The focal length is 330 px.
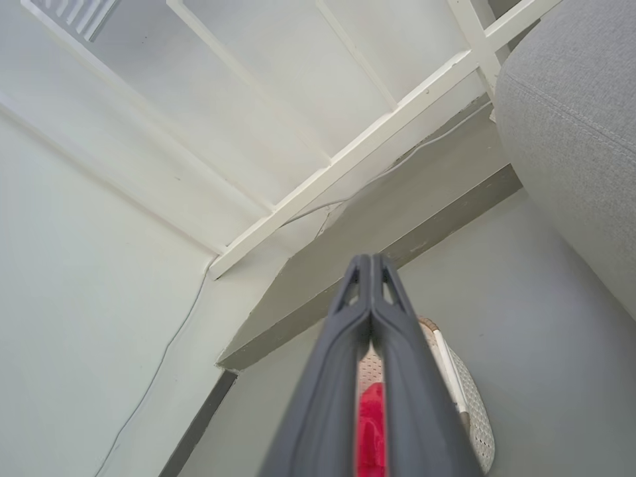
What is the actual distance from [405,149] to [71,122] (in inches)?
32.23

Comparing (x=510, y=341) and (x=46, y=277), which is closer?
(x=510, y=341)

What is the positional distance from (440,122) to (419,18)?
0.26m

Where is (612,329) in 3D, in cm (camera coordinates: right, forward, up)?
(38.3, 36.9, -12.0)

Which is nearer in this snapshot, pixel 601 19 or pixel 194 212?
pixel 601 19

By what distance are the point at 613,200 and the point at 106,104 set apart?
973mm

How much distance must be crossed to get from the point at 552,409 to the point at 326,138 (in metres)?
0.83

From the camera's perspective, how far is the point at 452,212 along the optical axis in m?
0.66

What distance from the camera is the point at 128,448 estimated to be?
85.1cm

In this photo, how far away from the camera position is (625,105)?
0.20 m

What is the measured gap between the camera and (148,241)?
0.86 meters

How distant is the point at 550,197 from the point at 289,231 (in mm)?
801

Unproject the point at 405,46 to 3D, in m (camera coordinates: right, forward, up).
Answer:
(0.234, 0.827, 0.508)

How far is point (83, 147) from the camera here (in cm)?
78.4

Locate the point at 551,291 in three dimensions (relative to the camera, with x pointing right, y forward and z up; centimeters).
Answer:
(36.1, 45.6, -8.3)

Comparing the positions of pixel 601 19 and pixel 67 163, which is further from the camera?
pixel 67 163

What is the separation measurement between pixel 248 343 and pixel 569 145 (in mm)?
856

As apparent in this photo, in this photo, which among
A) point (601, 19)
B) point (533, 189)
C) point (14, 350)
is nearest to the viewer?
point (601, 19)

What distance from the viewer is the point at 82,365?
79.7 centimetres

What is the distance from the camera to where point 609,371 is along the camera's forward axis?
13.69 inches

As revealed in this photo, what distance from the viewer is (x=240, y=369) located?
3.205 ft

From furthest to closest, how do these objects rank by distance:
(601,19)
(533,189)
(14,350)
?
1. (14,350)
2. (533,189)
3. (601,19)

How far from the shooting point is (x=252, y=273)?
1.00 m
